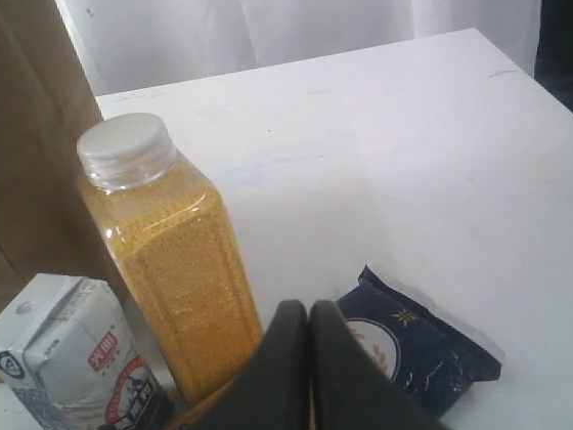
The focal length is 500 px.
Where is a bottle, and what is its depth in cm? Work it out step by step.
Location: (171, 247)
Edges: (122, 276), (229, 221)
Size in pixels = √((229 - 122)² + (276 - 221)²) = 120 px
True size ≈ 5.3 cm
Depth = focal length · true size / size in pixels = 500 · 5.3 / 120 = 22.1 cm
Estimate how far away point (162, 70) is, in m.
0.79
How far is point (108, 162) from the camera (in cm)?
21.7
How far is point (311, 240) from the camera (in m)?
0.38
